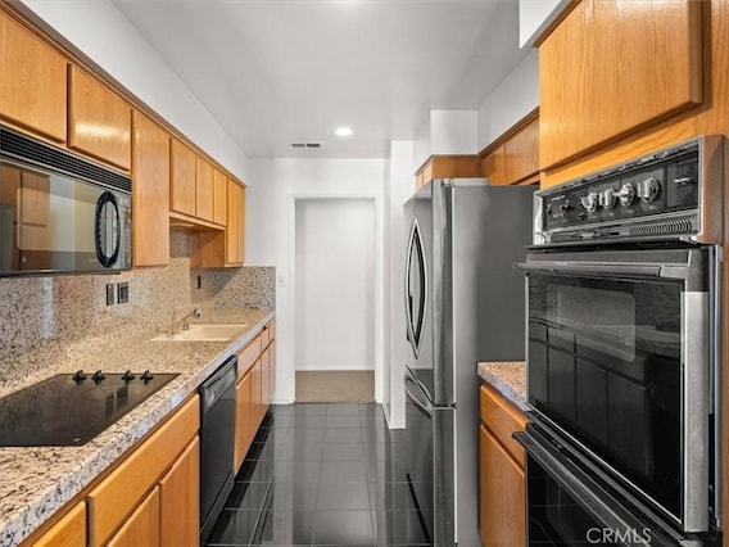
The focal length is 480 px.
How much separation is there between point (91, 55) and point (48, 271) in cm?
78

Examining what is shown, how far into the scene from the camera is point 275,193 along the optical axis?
4679 mm

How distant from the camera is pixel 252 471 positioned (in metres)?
3.13

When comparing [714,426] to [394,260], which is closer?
[714,426]

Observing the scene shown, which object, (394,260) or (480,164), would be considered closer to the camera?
(480,164)

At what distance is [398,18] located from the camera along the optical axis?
1979 millimetres

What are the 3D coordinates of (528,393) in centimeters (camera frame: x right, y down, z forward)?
(54, 39, 160)

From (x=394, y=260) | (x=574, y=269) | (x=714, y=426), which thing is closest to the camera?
(x=714, y=426)

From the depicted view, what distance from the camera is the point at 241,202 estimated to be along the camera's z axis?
14.6 ft

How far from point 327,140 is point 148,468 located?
120 inches

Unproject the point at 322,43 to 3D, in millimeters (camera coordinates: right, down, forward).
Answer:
(-191, -1048, 2190)

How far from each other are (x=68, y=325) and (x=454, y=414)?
178 cm

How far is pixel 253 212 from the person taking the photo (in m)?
4.66

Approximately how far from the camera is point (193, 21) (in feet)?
6.42

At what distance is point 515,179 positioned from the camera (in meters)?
2.63

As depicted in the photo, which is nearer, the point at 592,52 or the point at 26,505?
the point at 26,505

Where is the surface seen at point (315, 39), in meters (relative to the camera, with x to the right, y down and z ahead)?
(-0.22, -1.05, 2.15)

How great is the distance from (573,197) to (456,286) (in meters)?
0.94

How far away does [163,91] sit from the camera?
91.2 inches

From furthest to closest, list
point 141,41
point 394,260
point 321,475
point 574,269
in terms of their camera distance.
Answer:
point 394,260, point 321,475, point 141,41, point 574,269

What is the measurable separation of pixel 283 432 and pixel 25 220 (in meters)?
3.01

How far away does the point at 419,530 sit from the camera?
248cm

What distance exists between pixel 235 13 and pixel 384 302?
2.98 meters
